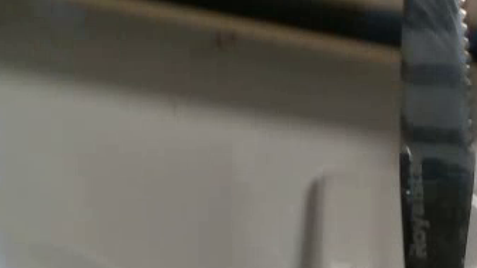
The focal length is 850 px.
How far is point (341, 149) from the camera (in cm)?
36.1
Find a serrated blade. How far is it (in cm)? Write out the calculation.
Location: (436, 115)
Edge pixels: (402, 114), (470, 114)
Size in pixels = 470 − 402 = 68 px
True size ≈ 1.3 cm
Depth = focal length × true size / size in pixels = 850 × 1.3 / 68 = 16.2 cm
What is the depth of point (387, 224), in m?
0.34
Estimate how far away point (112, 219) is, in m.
0.35
